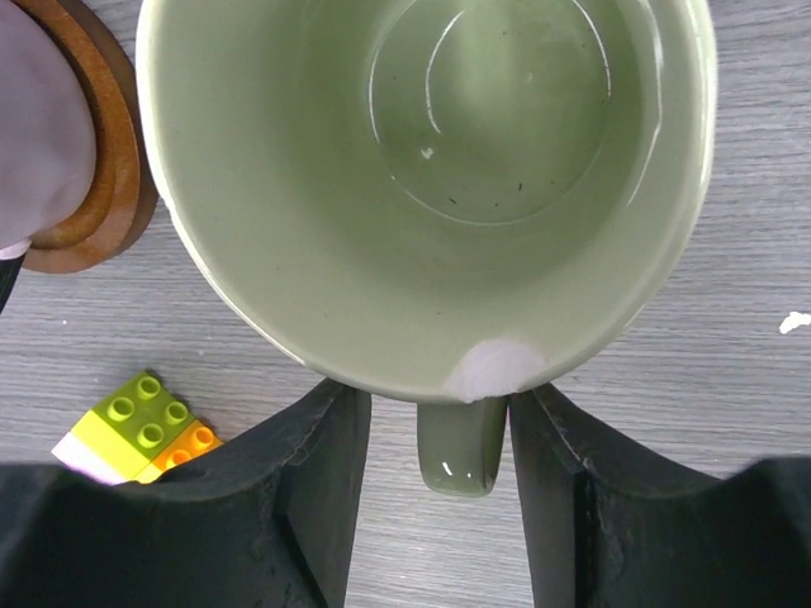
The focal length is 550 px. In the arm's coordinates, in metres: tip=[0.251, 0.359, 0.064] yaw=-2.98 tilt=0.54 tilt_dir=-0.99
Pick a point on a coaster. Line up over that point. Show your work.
Coaster: at (103, 227)
Where the gripper would land: (438, 377)
Gap right in the picture ≈ -0.139 m
Gap up in the picture ≈ 0.026 m
Picture right, in the arm's axes = (cos(yaw), sin(yaw)) = (cos(-2.98), sin(-2.98)) = (-0.987, -0.161)
Picture up, in the arm's axes = (-sin(yaw), cos(yaw)) = (0.161, -0.987)
Move = gap right × picture right + gap up × picture up = -0.139 × (-0.987, -0.161) + 0.026 × (0.161, -0.987) = (0.141, -0.003) m
New position = tip + move = (0.251, 0.359) + (0.141, -0.003) = (0.392, 0.356) m
Length of the move = √(0.141² + (-0.003)²) = 0.141 m
Lined up already (within 0.02 m)? 0.141 ≥ 0.02, so no
